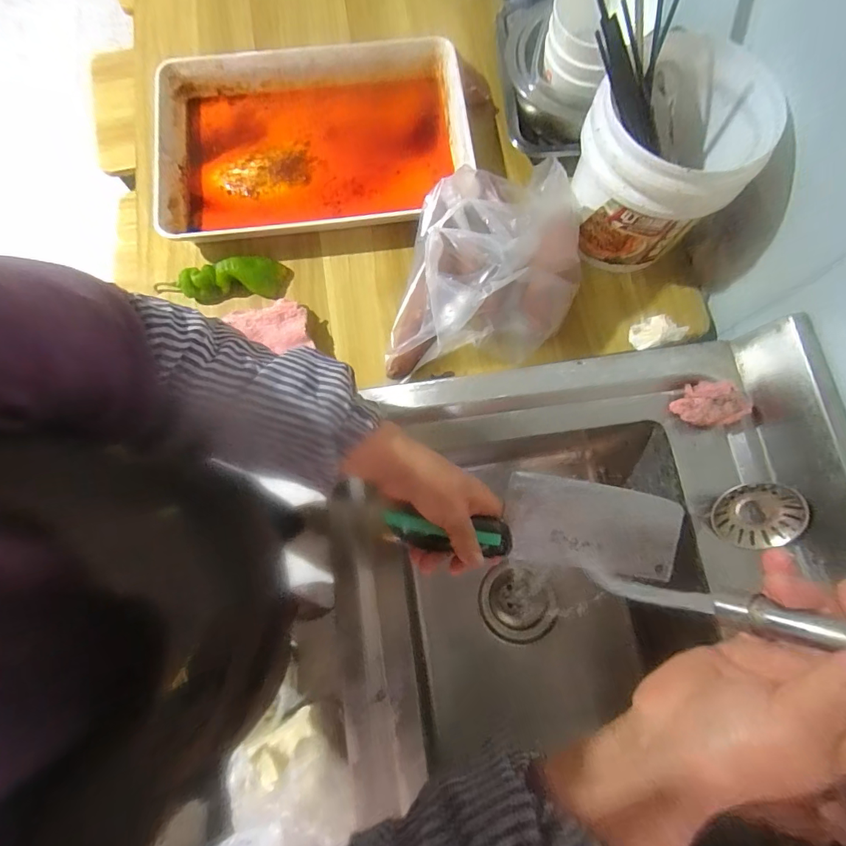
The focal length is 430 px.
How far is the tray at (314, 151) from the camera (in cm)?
54.0
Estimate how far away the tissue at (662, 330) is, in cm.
50.2
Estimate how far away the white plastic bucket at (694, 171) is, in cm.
45.7
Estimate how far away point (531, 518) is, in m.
0.360
